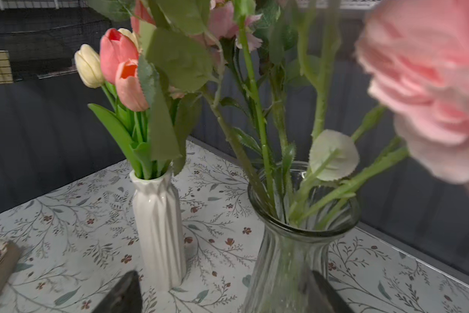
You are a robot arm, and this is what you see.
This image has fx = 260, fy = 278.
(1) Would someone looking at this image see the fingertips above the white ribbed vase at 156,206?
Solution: no
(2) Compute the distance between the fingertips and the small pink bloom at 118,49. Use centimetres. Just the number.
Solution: 19.1
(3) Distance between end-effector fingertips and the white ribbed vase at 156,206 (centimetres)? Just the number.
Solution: 23.5
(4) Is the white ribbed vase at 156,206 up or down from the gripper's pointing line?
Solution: down
